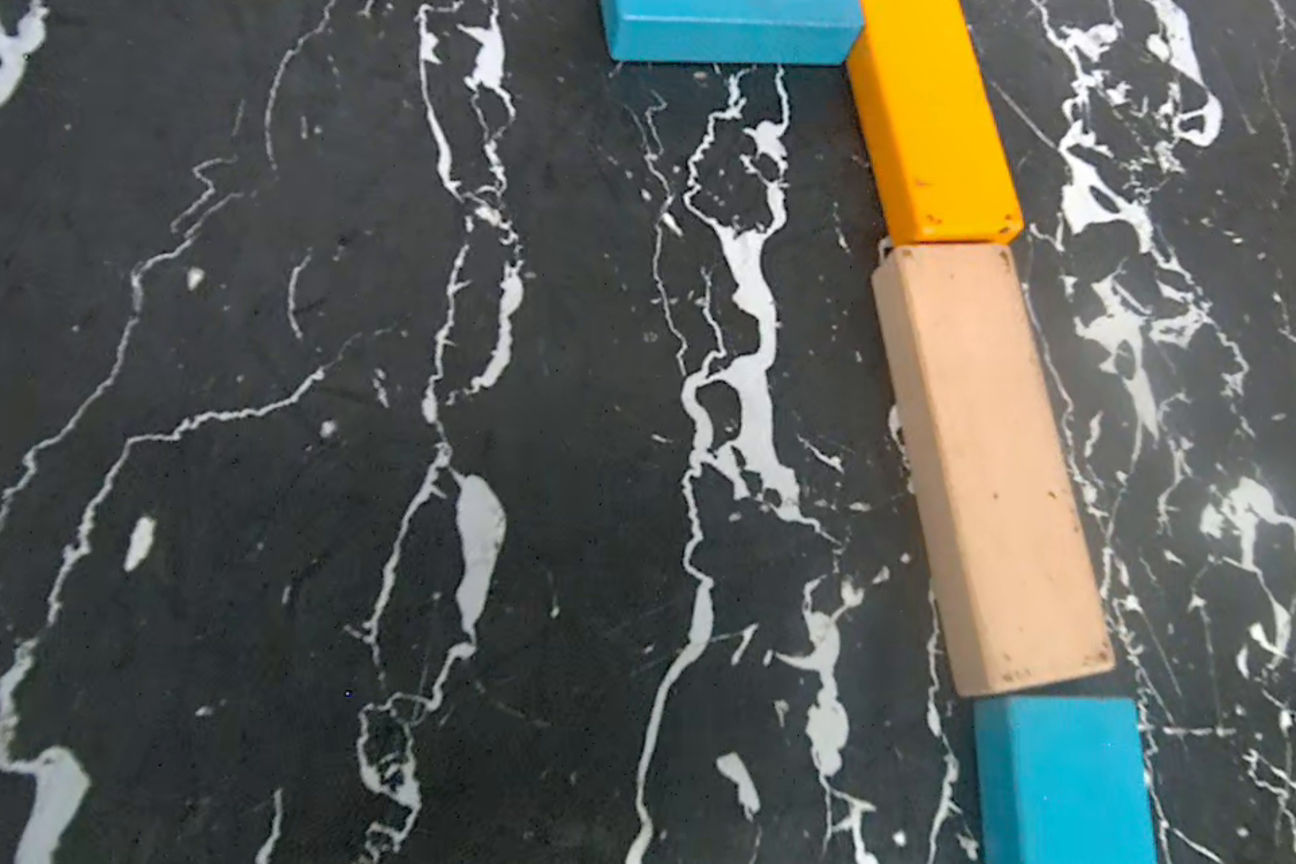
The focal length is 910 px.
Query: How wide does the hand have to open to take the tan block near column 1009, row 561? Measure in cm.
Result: 3.2 cm
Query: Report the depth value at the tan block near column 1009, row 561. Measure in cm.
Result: 18.3 cm
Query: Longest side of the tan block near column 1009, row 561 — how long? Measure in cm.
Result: 8.9 cm
